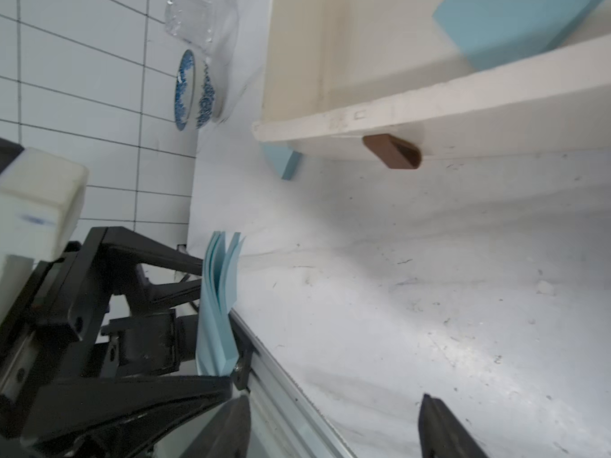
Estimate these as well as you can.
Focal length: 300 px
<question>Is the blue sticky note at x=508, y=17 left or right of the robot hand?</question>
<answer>right</answer>
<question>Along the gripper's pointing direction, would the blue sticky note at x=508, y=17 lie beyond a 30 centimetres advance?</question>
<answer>no</answer>
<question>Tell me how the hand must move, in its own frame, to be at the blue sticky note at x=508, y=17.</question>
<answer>right 9.4 centimetres; up 11.8 centimetres; forward 13.5 centimetres</answer>
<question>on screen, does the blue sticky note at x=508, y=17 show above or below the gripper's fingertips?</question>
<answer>above</answer>
